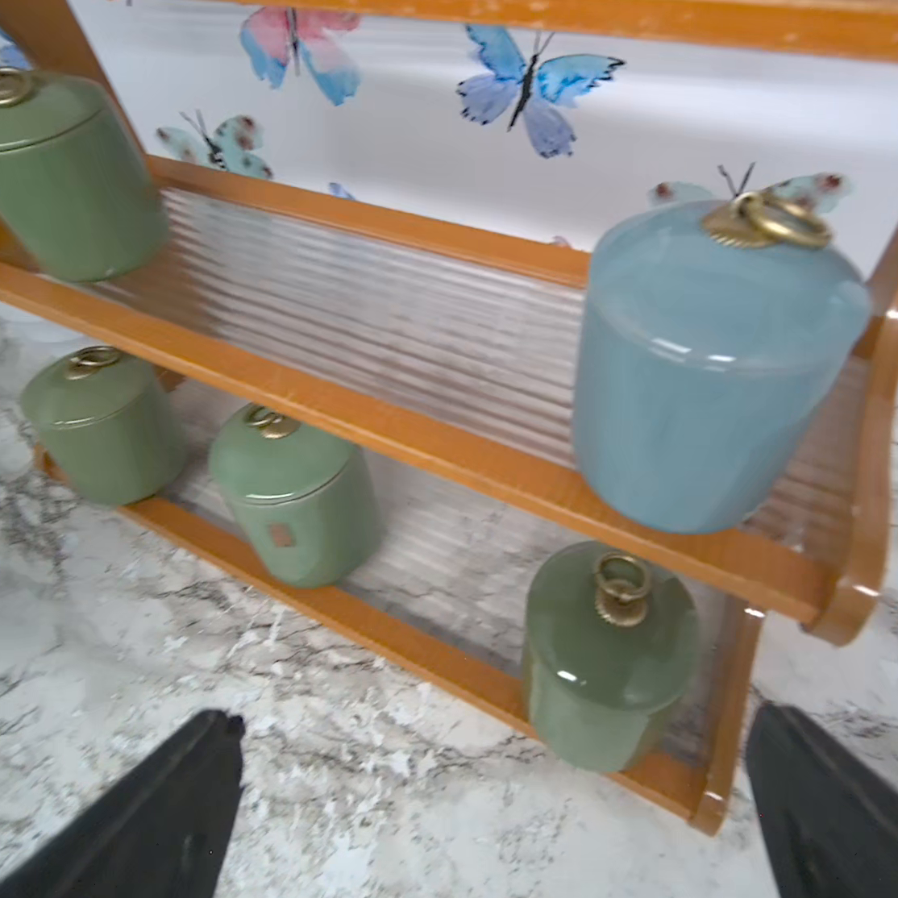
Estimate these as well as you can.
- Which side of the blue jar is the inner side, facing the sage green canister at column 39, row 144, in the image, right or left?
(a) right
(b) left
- b
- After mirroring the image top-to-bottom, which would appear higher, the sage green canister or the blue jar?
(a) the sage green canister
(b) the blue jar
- b
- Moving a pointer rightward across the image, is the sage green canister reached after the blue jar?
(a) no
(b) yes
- a
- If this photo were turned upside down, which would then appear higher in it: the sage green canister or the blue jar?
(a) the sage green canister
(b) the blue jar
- b
